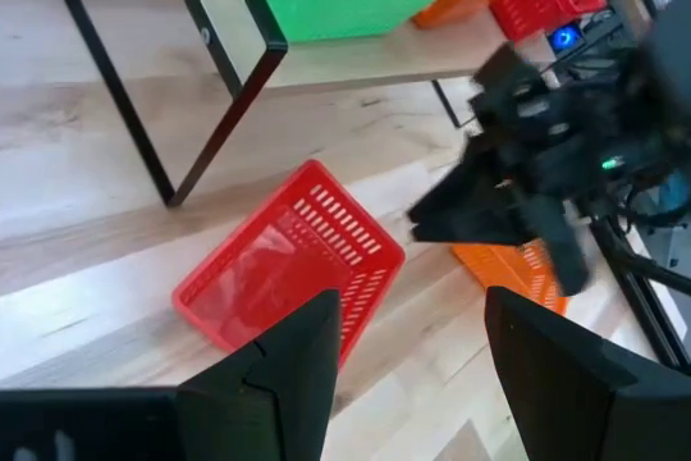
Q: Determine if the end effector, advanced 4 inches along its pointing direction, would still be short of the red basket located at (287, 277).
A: Yes.
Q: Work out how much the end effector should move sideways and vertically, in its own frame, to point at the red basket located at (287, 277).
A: Left by 3.3 inches / down by 3.7 inches.
